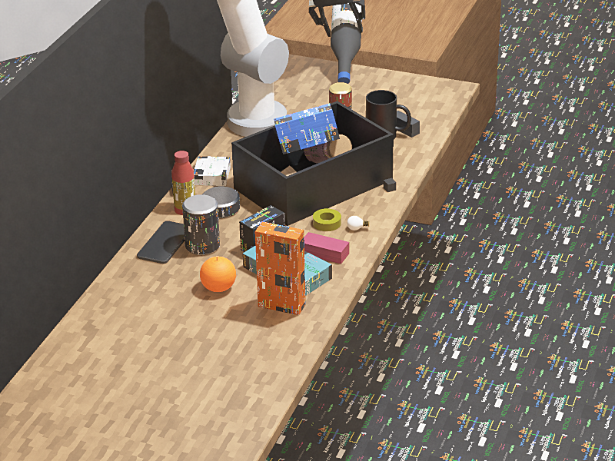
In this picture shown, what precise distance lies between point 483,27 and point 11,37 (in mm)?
1725

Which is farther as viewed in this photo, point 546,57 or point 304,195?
point 546,57

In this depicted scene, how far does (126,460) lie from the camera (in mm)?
2793

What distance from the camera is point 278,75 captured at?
3.70 m

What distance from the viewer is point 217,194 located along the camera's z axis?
3.47 meters

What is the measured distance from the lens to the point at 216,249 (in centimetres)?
333.7

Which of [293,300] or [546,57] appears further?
[546,57]

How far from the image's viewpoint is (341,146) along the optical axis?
352.2 centimetres

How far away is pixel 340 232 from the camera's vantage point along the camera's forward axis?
3.40 metres

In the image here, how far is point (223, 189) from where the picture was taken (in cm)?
348.4

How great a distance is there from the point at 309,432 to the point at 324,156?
0.73 metres

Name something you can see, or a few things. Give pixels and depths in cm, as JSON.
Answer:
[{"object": "bulb", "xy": [357, 223], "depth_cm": 338.2}, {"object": "box", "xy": [280, 267], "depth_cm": 309.7}]

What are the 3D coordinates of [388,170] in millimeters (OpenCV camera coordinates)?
(182, -136, 3548)

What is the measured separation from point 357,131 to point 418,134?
0.21 m

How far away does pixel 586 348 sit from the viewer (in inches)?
161.63

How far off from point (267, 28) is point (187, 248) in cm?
131.8

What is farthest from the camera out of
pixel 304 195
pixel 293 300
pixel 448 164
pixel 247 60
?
pixel 448 164

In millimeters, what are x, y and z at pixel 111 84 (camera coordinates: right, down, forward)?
(-439, -327, 3537)
